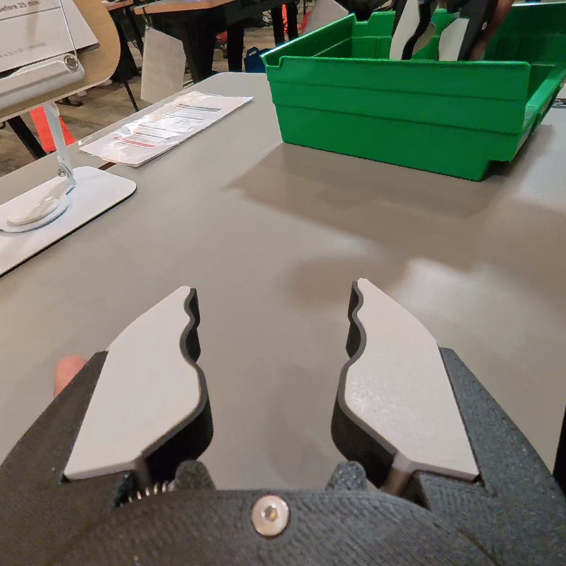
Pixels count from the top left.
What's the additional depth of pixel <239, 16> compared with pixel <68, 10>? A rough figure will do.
~71 inches
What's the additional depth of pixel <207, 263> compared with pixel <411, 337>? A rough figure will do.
~8 inches
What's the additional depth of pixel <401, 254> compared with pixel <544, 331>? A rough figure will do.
~3 inches
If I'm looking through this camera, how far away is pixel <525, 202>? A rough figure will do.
~12 inches
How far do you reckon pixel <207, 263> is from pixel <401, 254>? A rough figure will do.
~7 inches
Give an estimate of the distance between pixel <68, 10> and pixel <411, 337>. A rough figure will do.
~17 inches
